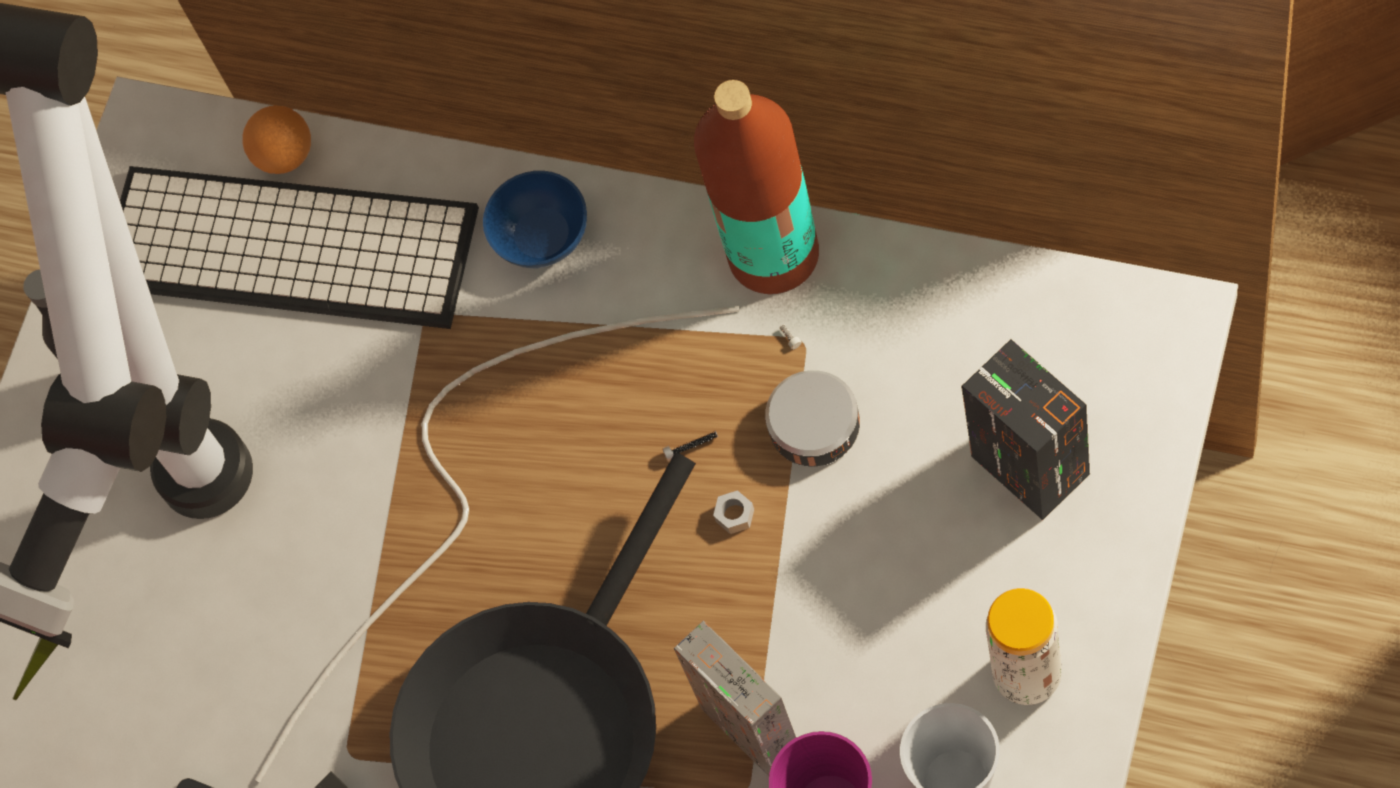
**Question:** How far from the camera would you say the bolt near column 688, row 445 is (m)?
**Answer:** 2.81 m.

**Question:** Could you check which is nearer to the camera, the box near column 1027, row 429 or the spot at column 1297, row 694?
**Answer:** The box near column 1027, row 429.

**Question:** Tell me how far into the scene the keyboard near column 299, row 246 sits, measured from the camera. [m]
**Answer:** 2.94 m.

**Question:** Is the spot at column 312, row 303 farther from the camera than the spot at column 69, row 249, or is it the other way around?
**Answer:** The spot at column 312, row 303.

